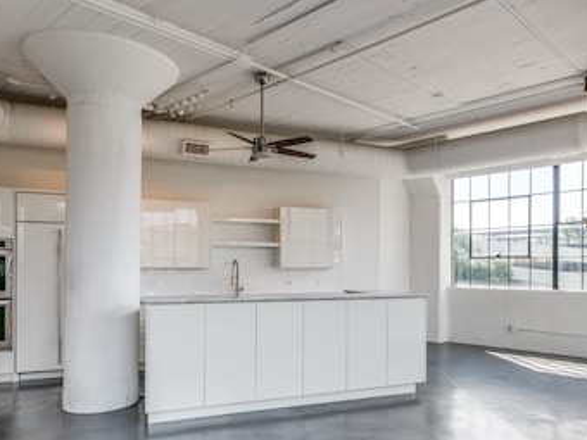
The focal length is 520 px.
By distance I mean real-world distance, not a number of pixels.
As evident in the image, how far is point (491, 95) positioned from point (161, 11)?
12.6 feet

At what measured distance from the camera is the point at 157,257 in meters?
7.11

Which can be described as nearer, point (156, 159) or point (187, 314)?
point (187, 314)

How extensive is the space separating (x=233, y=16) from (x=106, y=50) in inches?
46.5

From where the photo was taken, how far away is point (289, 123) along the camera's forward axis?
25.3 feet

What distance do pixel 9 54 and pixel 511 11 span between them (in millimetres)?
4439

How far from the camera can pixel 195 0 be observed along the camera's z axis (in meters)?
4.26

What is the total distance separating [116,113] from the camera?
5.31 metres

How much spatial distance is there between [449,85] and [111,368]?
464 cm

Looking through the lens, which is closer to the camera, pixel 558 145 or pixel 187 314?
pixel 187 314

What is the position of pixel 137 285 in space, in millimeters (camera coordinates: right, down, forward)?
(-1519, 669, 5316)

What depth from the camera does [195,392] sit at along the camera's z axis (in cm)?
458

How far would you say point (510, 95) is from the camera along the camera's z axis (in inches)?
244

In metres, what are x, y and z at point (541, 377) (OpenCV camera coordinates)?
(3.10, 1.96, 6.10)

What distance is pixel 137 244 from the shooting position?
17.5 feet

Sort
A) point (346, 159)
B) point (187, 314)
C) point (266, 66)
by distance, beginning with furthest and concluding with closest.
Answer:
point (346, 159)
point (266, 66)
point (187, 314)

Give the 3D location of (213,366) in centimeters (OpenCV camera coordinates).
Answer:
(-70, 132, 466)

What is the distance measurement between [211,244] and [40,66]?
10.6ft

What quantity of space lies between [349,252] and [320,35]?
4.76 m

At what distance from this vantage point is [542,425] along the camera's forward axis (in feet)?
13.8

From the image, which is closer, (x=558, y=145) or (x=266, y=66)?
(x=266, y=66)

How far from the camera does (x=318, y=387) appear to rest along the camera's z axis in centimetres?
501

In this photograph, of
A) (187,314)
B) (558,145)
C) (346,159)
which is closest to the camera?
(187,314)
